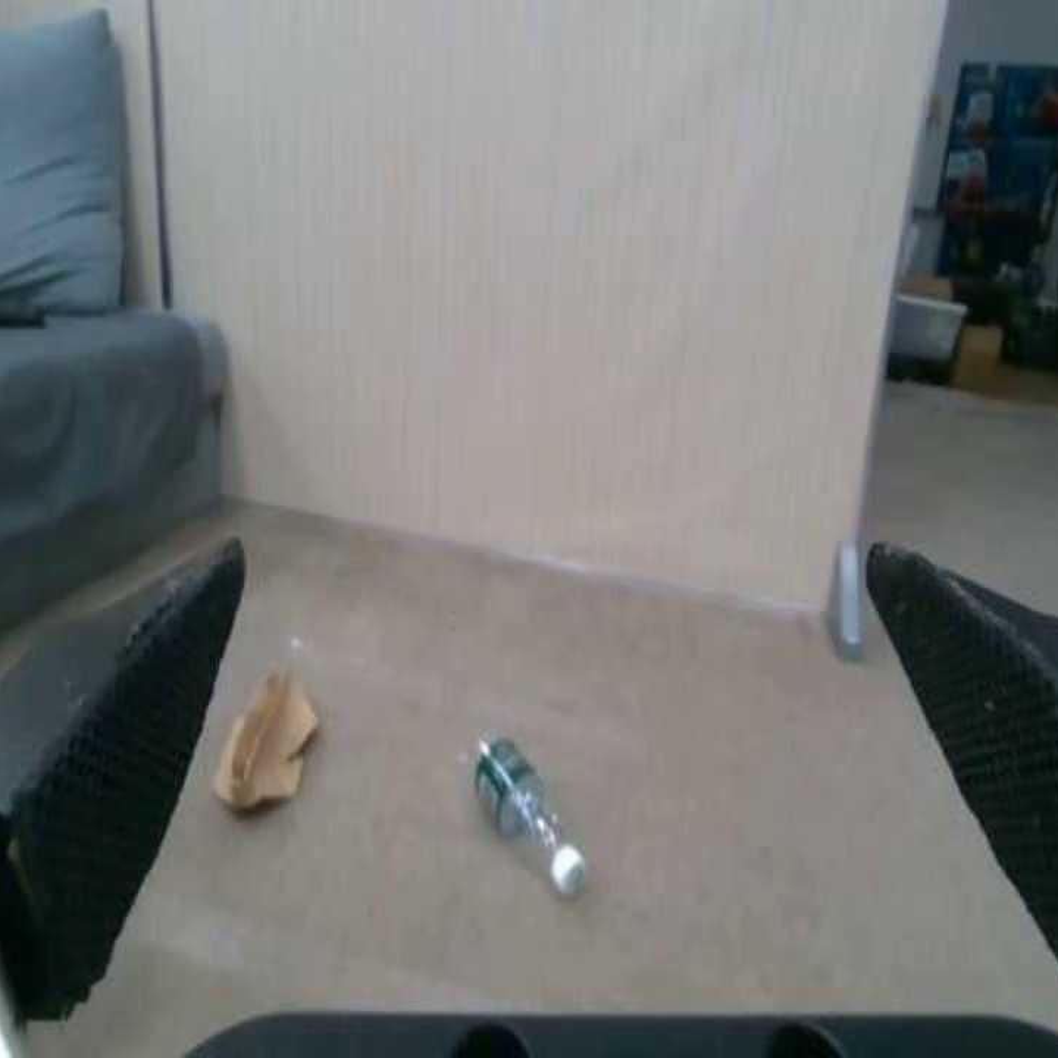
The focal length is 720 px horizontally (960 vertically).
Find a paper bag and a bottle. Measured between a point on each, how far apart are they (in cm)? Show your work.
Paper bag: pixel (269, 744), depth ≈ 80.7 cm
Bottle: pixel (526, 811), depth ≈ 71.4 cm
Offset in the image plane ≈ 28.7 cm
Depth offset = 80.7 - 71.4 = 9.3 cm
Straight-line distance = √(offset in the image plane² + depth offset²) = √(28.7² + 9.3²) = 30.2 cm
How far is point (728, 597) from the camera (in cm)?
127.0
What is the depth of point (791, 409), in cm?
117.6
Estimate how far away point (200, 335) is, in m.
1.351
